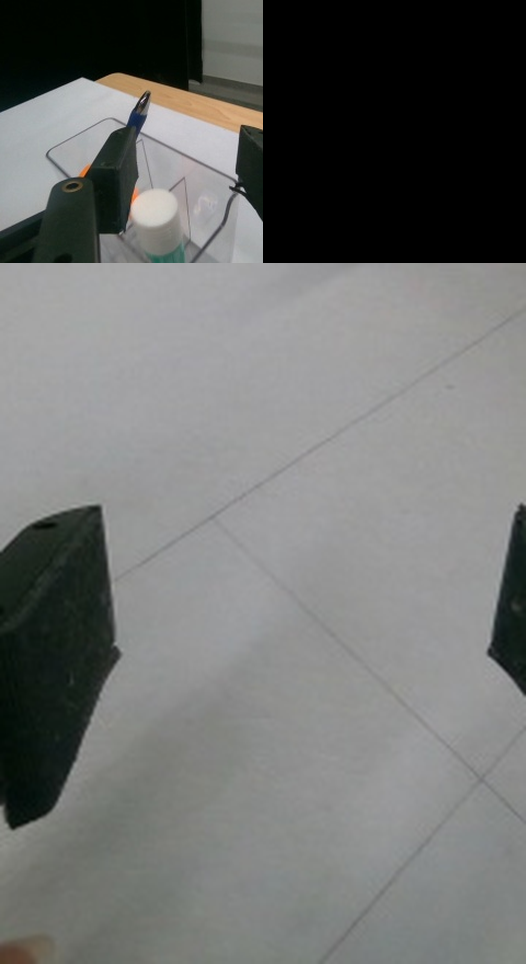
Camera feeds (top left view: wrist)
**Question:** In terms of distance from the camera, does pixel x=224, y=138 exceed pixel x=140, y=120? Reply YES or NO.
**Answer:** YES

**Question:** Calculate the distance from pixel x=89, y=22 to pixel x=99, y=41. Use meters.
**Answer:** About 0.093 metres

**Question:** How much distance lies between pixel x=152, y=174 and pixel x=209, y=29, point to point? Use meters.
**Answer:** About 1.674 metres

**Question:** Would you say pixel x=89, y=22 lies more than 2 metres from where the camera is? Reply YES or NO.
**Answer:** NO

**Question:** Tell me how far into the scene pixel x=152, y=174 sits, measured from the camera. Use meters.
**Answer:** About 0.192 metres

**Question:** Camera distance of pixel x=209, y=29? Use meters.
**Answer:** About 1.593 metres

**Question:** Is pixel x=234, y=56 or pixel x=99, y=41 the nearer one?
**Answer:** Pixel x=99, y=41

**Question:** How much is the distance from pixel x=140, y=120 to pixel x=224, y=138? Use meters.
**Answer:** About 0.181 metres

